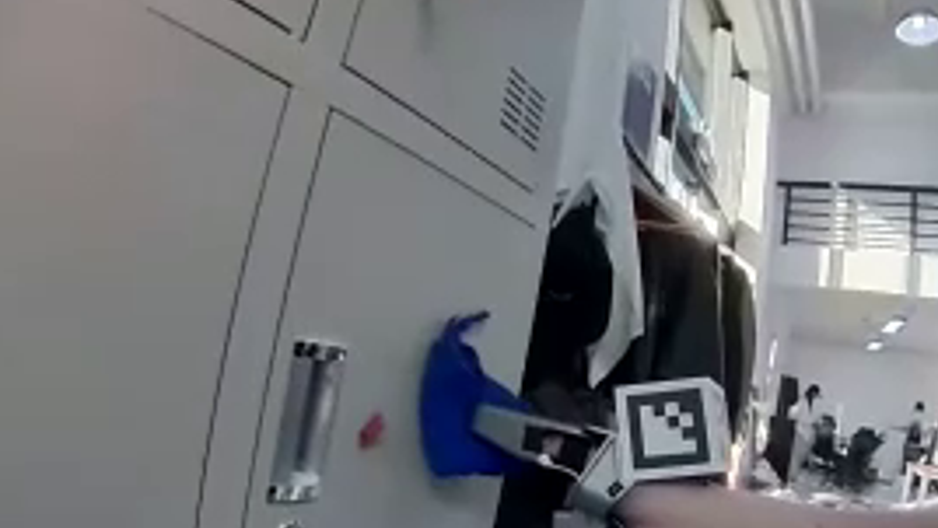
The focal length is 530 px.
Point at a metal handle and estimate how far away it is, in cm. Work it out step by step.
Position in the image: (313, 382)
Opposite edges: (292, 502), (321, 343)
Size in pixels = √((321 − 292)² + (502 − 343)²) = 162 px
Actual size ≈ 10.7 cm
Distance from the camera = focal length × actual size / size in pixels = 530 × 10.7 / 162 = 35.0 cm
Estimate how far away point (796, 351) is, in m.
4.52
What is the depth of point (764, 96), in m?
4.22
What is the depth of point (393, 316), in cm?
38.4
